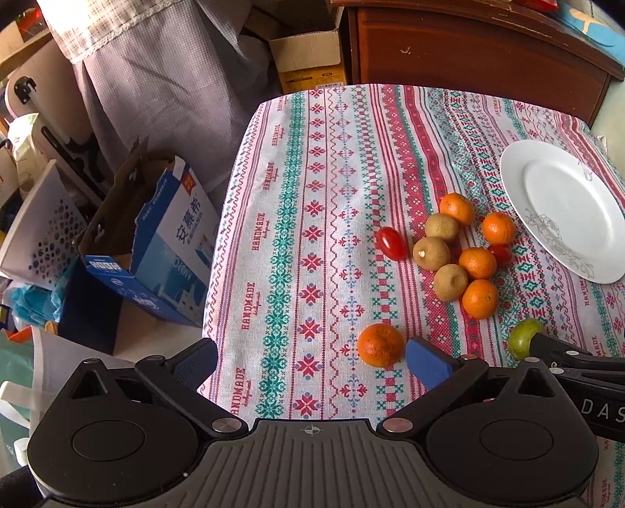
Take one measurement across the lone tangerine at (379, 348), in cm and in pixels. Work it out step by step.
Physical span ≈ 2.9 cm
Edges: (376, 367), (385, 323)
Span in the image = sqrt((385 - 376)^2 + (367 - 323)^2) = 45 px
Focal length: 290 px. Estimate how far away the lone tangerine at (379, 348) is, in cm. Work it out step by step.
Distance from the camera = focal length * physical span / span in the image = 290 * 2.9 / 45 = 18.7 cm
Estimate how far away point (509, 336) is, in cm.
18.0
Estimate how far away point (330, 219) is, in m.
0.261
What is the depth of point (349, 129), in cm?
32.2
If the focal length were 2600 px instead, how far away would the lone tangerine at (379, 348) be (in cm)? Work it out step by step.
Distance from the camera = focal length * physical span / span in the image = 2600 * 2.9 / 45 = 167.6 cm
